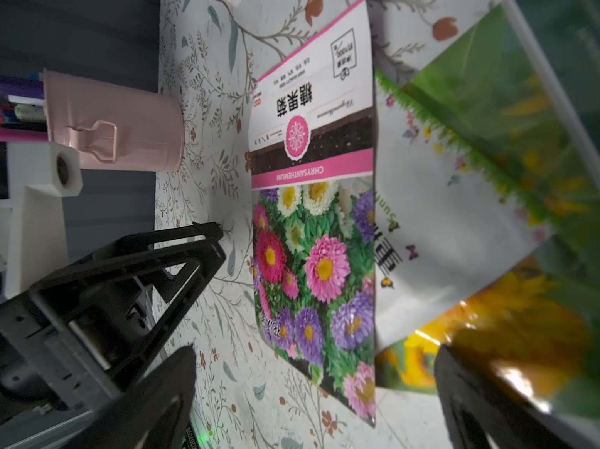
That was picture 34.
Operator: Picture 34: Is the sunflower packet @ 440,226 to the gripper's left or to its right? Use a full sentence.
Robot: To bring the tool in line with the sunflower packet @ 440,226, nudge it right.
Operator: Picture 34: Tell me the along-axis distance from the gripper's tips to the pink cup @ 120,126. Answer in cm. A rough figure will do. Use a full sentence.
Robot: The axial distance from the jaws to the pink cup @ 120,126 is 20 cm.
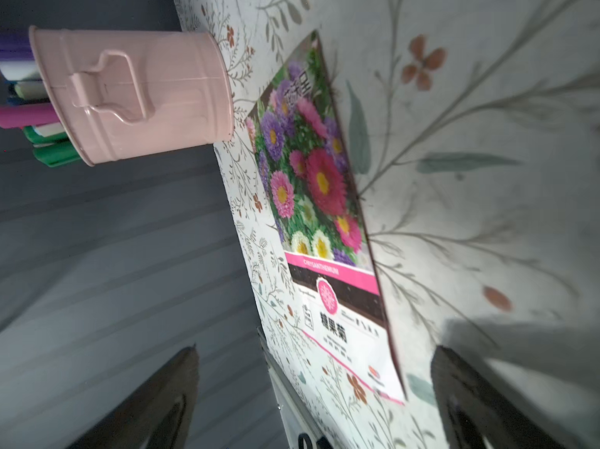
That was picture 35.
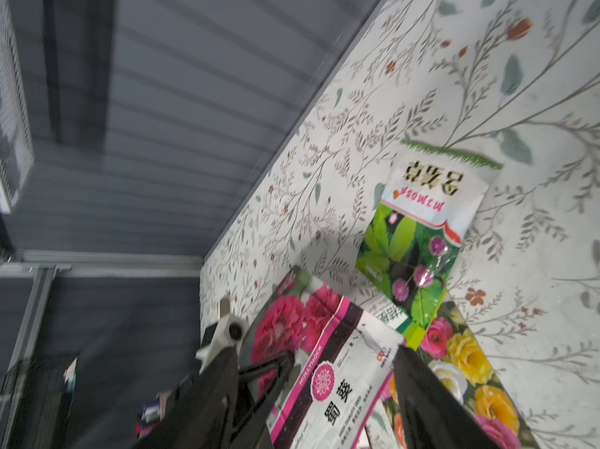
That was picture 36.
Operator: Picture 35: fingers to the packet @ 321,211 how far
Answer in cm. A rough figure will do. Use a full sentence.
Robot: The straight-line distance between the gripper tips and the packet @ 321,211 is 7 cm.
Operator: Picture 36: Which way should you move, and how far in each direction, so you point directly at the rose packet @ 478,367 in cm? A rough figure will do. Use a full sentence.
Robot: Aiming the tool tip at the rose packet @ 478,367 without moving forward requires 12 cm to the right and 10 cm down.
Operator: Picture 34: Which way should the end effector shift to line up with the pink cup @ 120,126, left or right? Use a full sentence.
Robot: The side of the gripper that the pink cup @ 120,126 is on is the left.
